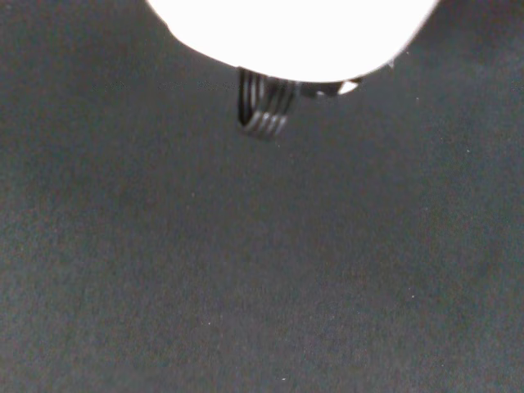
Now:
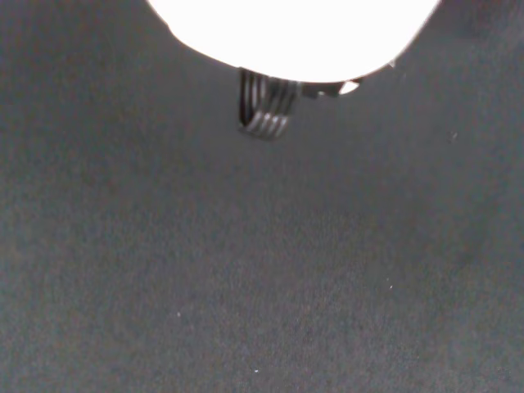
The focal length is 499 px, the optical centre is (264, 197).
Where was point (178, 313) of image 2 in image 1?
[209, 323]
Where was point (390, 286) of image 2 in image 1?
[412, 296]
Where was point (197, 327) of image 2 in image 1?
[227, 336]
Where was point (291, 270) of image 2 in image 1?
[315, 280]
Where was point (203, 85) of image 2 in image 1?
[229, 109]
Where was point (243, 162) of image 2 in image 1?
[267, 179]
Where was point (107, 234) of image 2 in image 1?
[143, 248]
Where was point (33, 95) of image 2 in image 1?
[77, 122]
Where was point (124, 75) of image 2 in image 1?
[158, 102]
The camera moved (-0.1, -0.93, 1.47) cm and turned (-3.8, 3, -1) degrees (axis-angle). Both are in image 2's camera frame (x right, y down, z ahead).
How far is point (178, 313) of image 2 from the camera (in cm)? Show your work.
Match in image 1: (209, 323)
Lens distortion: small
Without the rotation = (209, 323) rotated by (3.8, -3, 1) degrees = (181, 288)
Parallax in y = 288 - 313 = -25 px
Pixels from centre = 288 - 197 = 91 px
Depth = (focal length × move down - pixels from centre × move ahead) / parallax = (499 × (-0.93) - 91 × 1.47) / (-25) = (-464.07 - 133.77) / (-25) = -597.84 / (-25) = 23.9 cm
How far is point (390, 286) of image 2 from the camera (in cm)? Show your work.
Match in image 1: (412, 296)
Lens distortion: small
Without the rotation = (412, 296) rotated by (3.8, -3, 1) degrees = (381, 263)
Parallax in y = 263 - 286 = -23 px
Pixels from centre = 263 - 197 = 66 px
Depth = (focal length × move down - pixels from centre × move ahead) / parallax = (499 × (-0.93) - 66 × 1.47) / (-23) = (-464.07 - 97.02) / (-23) = -561.09 / (-23) = 24.4 cm
